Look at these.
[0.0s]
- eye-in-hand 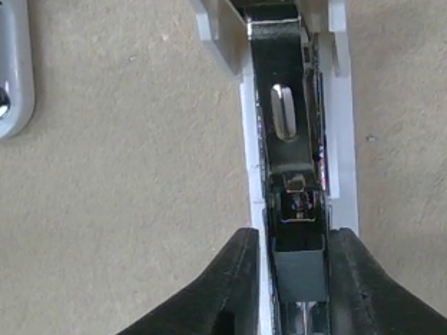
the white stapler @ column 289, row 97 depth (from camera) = 13.3 cm
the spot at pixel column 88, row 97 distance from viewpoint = 18.6 cm
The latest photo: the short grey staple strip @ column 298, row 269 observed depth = 14.7 cm
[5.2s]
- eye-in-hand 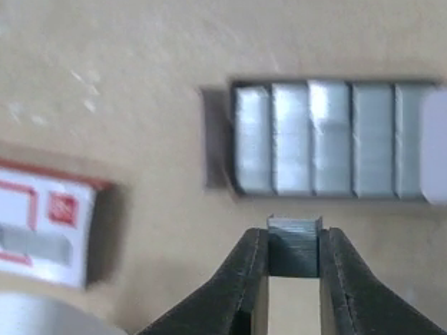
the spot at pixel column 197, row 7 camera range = 21.5 cm
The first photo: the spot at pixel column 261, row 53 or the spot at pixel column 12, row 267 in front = the spot at pixel column 261, row 53
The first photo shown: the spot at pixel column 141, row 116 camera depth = 18.4 cm
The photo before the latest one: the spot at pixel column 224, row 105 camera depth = 17.8 cm
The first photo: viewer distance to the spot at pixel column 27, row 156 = 19.4 cm
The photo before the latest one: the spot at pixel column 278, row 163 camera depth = 14.2 cm
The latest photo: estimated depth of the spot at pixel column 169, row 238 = 22.5 cm
